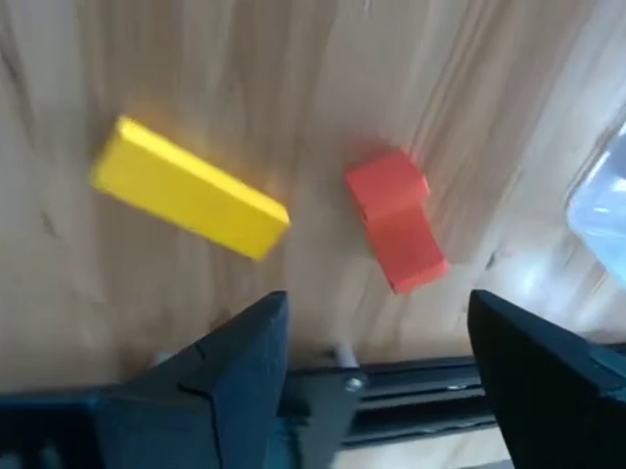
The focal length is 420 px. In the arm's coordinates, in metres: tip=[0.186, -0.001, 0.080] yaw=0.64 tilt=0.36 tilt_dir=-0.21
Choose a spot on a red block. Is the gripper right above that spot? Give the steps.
Red block: pixel (385, 183)
Spot straight below the gripper: (313, 151)
Gap right in the picture: about 0.029 m
Gap up in the picture: about -0.011 m
Picture right, in the arm's axes = (cos(yaw), sin(yaw)) = (cos(0.64), sin(0.64)) = (0.802, 0.597)
Picture up, in the arm's axes = (-sin(yaw), cos(yaw)) = (-0.597, 0.802)
Move = gap right * picture right + gap up * picture up = 0.029 * (0.802, 0.597) + (-0.011) * (-0.597, 0.802) = (0.030, 0.008) m
Goal = tip + move = (0.186, -0.001) + (0.030, 0.008) = (0.216, 0.007) m
Length of the move = sqrt(0.030^2 + 0.008^2) = 0.031 m
Lined up (within 0.02 m)? 0.031 >= 0.02, so no
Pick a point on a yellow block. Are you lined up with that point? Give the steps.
Yellow block: pixel (148, 171)
Spot straight below the gripper: (313, 151)
Gap right in the picture: about -0.066 m
Gap up in the picture: about 0.007 m, ignoring height (the point only appears below the landing spot because of the viewpoint)
Picture right, in the arm's axes = (cos(yaw), sin(yaw)) = (cos(0.64), sin(0.64)) = (0.802, 0.597)
Picture up, in the arm's axes = (-sin(yaw), cos(yaw)) = (-0.597, 0.802)
Move = gap right * picture right + gap up * picture up = -0.066 * (0.802, 0.597) + 0.007 * (-0.597, 0.802) = (-0.057, -0.034) m
Goal = tip + move = (0.186, -0.001) + (-0.057, -0.034) = (0.129, -0.035) m
Length of the move = sqrt((-0.057)^2 + (-0.034)^2) = 0.066 m
Lined up (within 0.02 m)? 0.066 >= 0.02, so no
